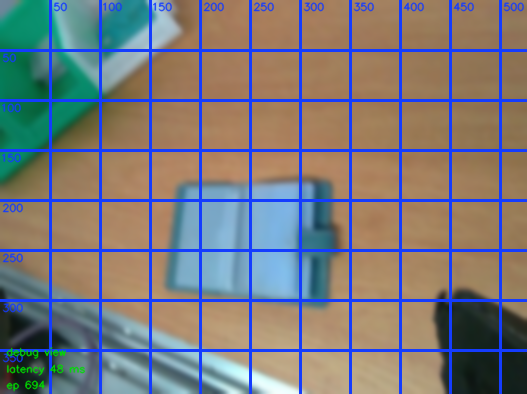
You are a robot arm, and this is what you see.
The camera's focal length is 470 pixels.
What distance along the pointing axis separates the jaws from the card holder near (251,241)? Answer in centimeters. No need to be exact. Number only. 26
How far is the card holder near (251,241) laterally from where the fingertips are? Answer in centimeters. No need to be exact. right: 3
